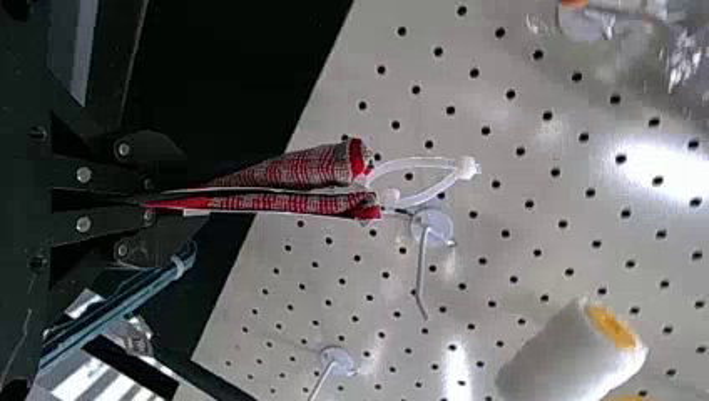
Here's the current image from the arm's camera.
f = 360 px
- Which is at less depth: point (504,303) or point (617,186)?
- Point (617,186).
- What is the direct line distance between point (601,329) and point (617,186)?
- 110 millimeters.
- Which is nearer to the camera, would you say: point (592,131) or point (258,289)?
- Point (592,131).
- what is distance of point (229,238) to the camera
- 366 millimeters.
- Tell me which of point (601,329) and point (388,137) is more distant from the lens.
- Point (388,137).
